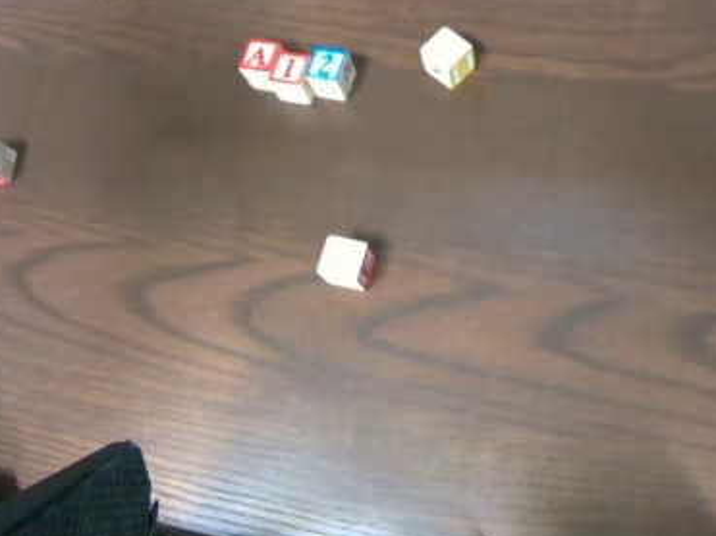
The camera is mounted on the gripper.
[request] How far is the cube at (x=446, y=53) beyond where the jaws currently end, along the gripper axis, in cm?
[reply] 44.8 cm.
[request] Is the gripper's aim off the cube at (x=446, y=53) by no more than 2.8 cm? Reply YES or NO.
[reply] YES.
